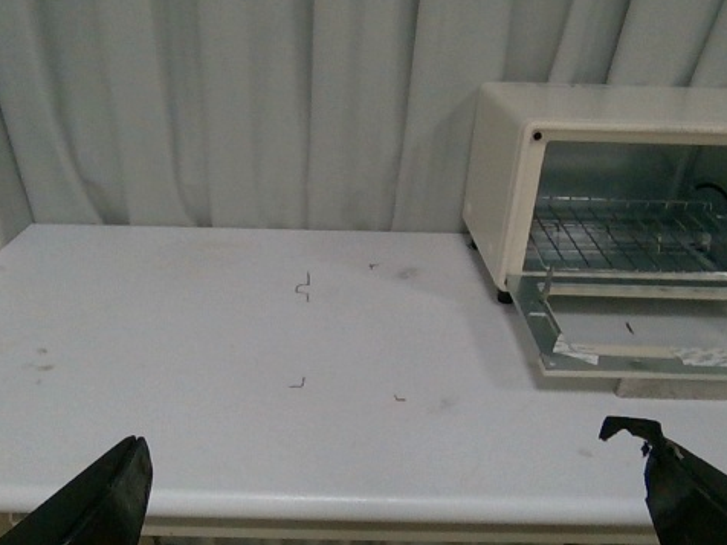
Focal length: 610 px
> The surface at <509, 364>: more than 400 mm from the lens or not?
yes
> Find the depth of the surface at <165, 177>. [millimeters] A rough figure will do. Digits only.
770
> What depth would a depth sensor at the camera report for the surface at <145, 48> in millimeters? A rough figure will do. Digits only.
699
